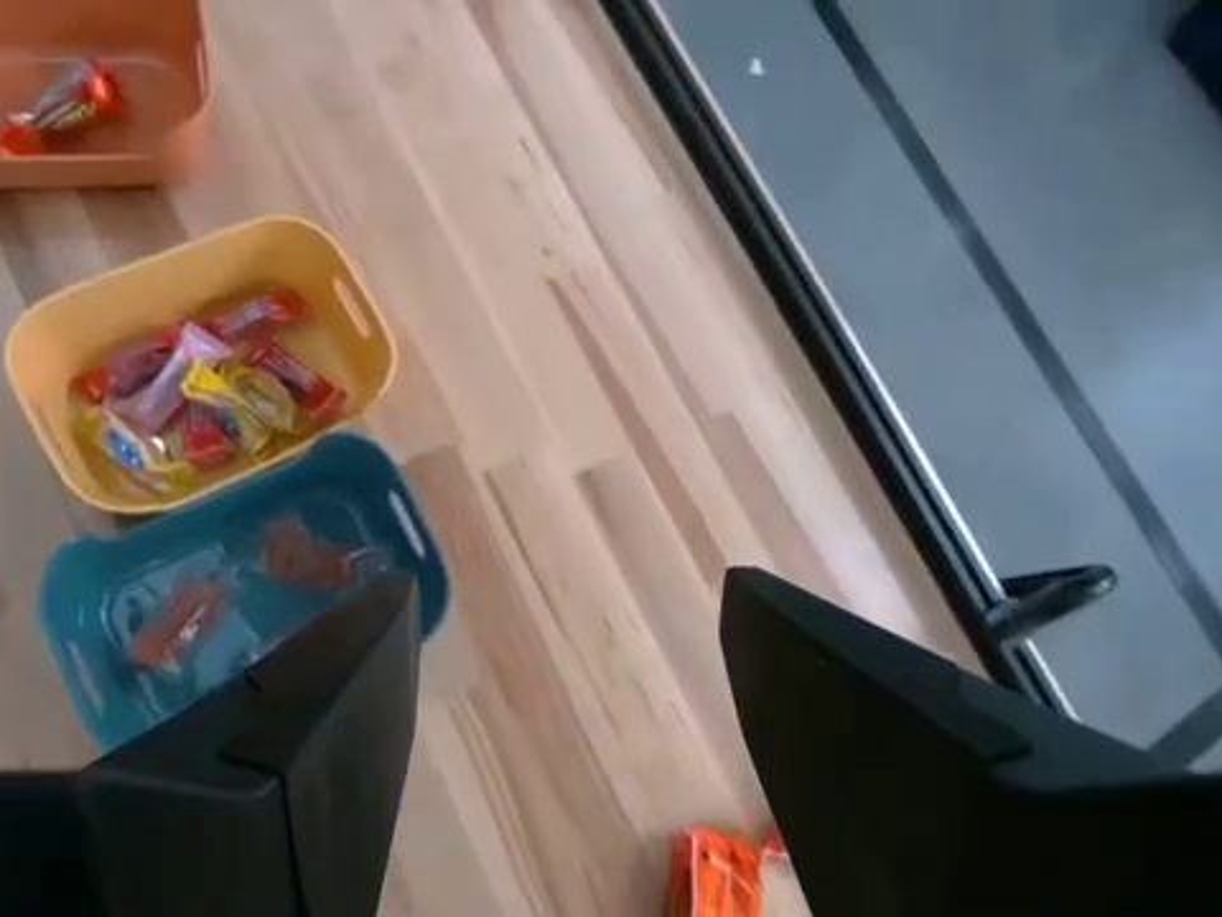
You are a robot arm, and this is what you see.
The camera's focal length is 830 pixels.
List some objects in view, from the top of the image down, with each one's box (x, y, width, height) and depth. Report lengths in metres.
- yellow plastic basket: [5, 217, 392, 298]; 0.427 m
- red wrapped candy: [206, 290, 102, 54]; 0.425 m
- pink wrapped candy: [109, 321, 125, 112]; 0.395 m
- red wrapped candy: [74, 329, 104, 76]; 0.400 m
- red wrapped candy: [247, 341, 99, 84]; 0.420 m
- yellow wrapped candy: [183, 362, 107, 94]; 0.402 m
- yellow wrapped candy: [221, 364, 82, 69]; 0.413 m
- red wrapped candy: [181, 400, 56, 71]; 0.401 m
- yellow wrapped candy: [79, 408, 117, 86]; 0.388 m
- teal plastic basket: [41, 433, 410, 316]; 0.405 m
- brown wrapped candy: [265, 517, 119, 74]; 0.402 m
- black object: [985, 565, 133, 79]; 0.491 m

